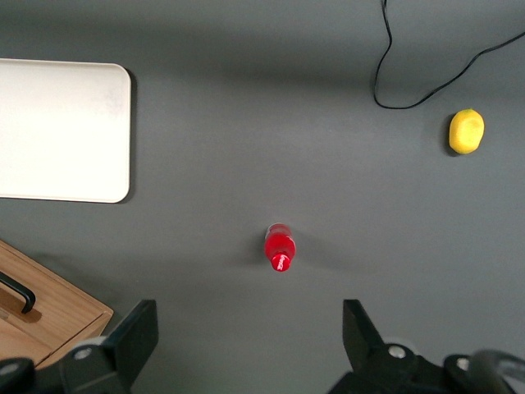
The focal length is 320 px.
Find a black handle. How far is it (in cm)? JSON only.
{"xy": [20, 291], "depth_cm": 51.1}
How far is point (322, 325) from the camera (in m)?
0.653
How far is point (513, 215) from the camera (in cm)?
63.0
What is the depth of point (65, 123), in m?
0.620
